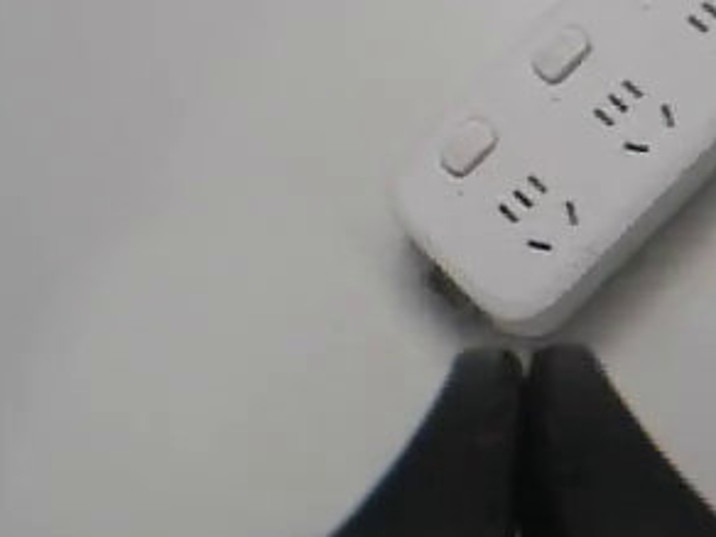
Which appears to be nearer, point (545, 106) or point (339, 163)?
point (545, 106)

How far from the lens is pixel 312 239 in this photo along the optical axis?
0.416 m

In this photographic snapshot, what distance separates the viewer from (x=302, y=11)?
0.443 m

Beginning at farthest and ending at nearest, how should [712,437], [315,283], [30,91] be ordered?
1. [30,91]
2. [315,283]
3. [712,437]

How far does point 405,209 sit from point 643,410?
3.67 inches

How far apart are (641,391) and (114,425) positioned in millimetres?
176

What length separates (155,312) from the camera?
42.9 cm

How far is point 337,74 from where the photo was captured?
0.431m

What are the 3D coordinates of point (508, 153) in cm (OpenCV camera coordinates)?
(4.4, -3.4, 35.2)

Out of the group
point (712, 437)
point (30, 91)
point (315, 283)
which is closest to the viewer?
point (712, 437)

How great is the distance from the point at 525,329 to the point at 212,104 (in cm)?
16.1

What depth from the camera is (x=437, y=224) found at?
354 millimetres

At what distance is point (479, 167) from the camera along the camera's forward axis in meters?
0.353

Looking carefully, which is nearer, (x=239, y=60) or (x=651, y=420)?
(x=651, y=420)

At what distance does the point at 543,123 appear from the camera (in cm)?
35.1

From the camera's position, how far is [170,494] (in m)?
0.409

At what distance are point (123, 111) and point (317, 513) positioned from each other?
16.8 cm

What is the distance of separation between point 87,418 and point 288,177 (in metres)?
0.103

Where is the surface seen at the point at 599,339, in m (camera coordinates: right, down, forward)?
(0.074, 0.022, 0.370)

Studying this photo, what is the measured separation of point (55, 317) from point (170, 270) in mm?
44

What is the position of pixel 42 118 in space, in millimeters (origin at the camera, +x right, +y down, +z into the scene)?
(-116, -57, 469)

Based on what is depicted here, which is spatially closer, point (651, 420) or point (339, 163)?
point (651, 420)

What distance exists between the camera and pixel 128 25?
1.537 ft
